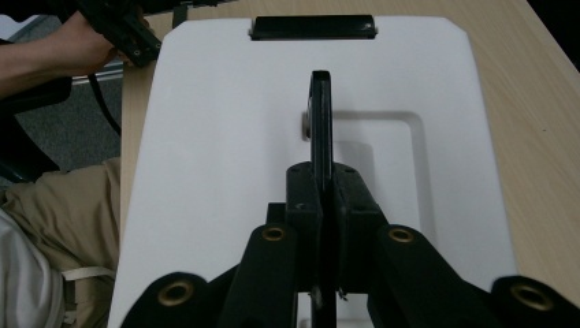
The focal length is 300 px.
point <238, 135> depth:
15.5 cm
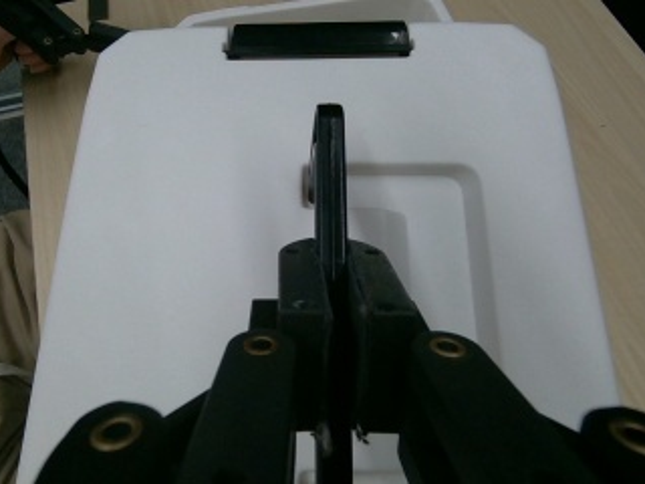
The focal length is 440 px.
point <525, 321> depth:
13.4 cm
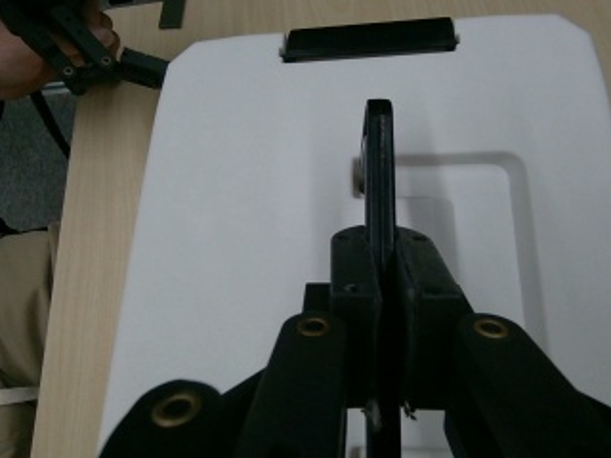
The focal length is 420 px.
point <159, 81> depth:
27.3 cm
